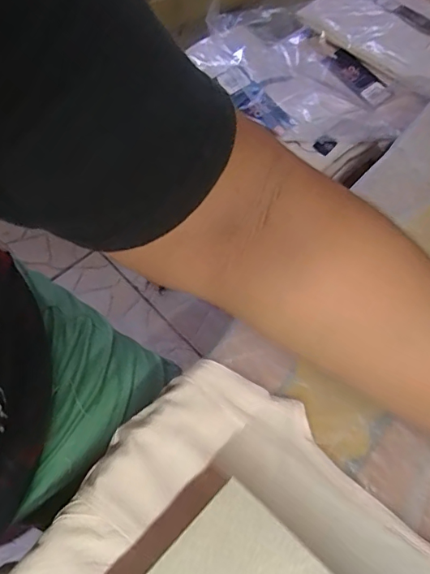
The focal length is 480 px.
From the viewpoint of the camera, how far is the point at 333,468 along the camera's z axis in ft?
0.915

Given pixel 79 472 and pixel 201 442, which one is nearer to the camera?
pixel 201 442

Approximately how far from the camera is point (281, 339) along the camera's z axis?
0.255 metres

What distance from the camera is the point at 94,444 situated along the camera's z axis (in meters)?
0.410

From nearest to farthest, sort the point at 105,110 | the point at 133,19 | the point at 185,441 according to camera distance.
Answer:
the point at 133,19 < the point at 105,110 < the point at 185,441

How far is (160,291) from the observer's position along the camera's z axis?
1.076 meters

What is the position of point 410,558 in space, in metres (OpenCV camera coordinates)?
(0.104, 0.145, 0.257)

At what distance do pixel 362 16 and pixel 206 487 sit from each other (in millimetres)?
743

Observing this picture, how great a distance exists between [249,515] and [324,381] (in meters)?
0.115

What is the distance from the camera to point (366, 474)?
28.8 centimetres

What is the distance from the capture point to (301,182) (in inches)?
8.74

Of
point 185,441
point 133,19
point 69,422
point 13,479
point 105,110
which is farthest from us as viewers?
point 69,422

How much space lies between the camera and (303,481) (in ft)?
0.886

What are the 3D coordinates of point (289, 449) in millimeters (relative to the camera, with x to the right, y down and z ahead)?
(42, 95, 278)

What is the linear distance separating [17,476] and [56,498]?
0.070m

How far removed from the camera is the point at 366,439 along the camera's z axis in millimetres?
295

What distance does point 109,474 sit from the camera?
0.262 metres

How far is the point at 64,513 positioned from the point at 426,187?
36.3 centimetres

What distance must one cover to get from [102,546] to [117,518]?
0.049 feet

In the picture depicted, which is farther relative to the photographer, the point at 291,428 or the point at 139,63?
the point at 291,428

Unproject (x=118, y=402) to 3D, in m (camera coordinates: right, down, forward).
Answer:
(-0.086, 0.102, 0.418)

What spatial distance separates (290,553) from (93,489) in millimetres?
112

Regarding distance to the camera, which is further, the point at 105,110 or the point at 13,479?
the point at 13,479
